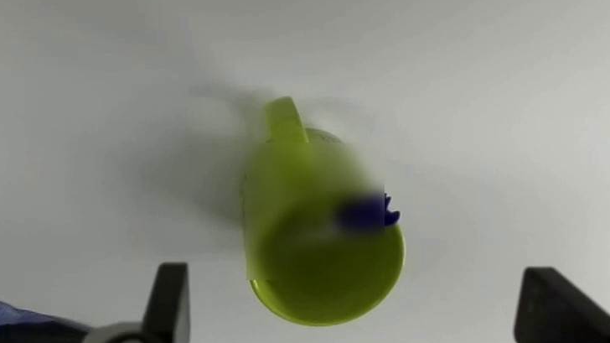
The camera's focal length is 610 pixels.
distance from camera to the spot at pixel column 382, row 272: 36.1 cm
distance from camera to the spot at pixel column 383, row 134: 41.8 cm
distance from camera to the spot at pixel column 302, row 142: 32.3 cm
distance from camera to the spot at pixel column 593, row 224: 47.7 cm
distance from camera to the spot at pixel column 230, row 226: 42.9 cm
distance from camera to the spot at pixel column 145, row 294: 44.3 cm
